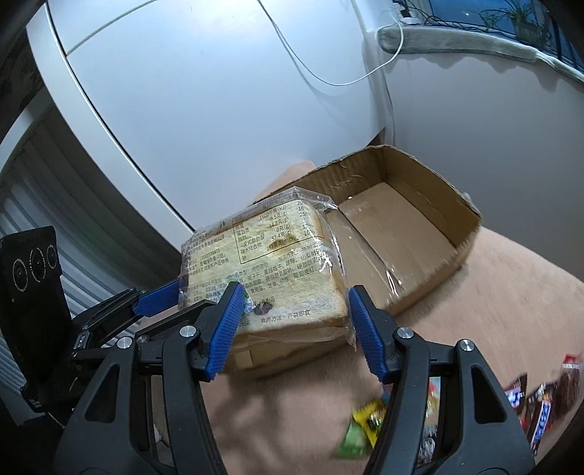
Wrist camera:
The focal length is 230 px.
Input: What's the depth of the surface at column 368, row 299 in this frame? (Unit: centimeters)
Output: 10.0 cm from the camera.
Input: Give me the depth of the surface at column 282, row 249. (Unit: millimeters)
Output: The depth is 120 mm.
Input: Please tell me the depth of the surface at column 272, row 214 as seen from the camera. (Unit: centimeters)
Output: Roughly 13.2 cm.
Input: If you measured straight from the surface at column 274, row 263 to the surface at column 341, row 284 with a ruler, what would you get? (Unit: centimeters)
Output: About 3.7 cm.
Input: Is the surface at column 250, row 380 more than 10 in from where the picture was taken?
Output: Nope
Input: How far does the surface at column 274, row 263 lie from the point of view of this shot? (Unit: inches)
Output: 4.7 in or so.
